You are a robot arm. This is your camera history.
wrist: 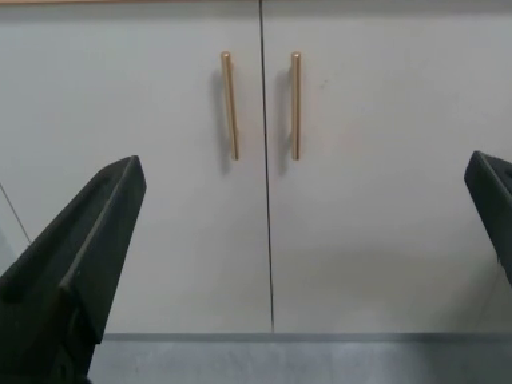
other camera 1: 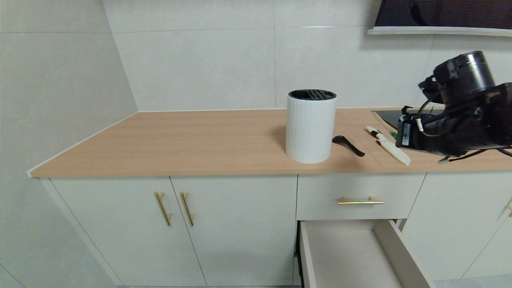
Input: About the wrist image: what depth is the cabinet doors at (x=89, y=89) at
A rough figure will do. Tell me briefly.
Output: Estimated at 50 cm.
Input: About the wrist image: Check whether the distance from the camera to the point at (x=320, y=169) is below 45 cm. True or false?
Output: false
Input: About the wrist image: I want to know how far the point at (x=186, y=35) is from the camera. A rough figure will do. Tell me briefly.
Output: About 46 cm from the camera.
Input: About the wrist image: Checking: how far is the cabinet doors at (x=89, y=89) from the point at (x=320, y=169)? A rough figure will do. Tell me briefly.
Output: That's roughly 29 cm.
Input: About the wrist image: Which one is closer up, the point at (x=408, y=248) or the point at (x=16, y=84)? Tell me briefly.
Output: Should be the point at (x=16, y=84).
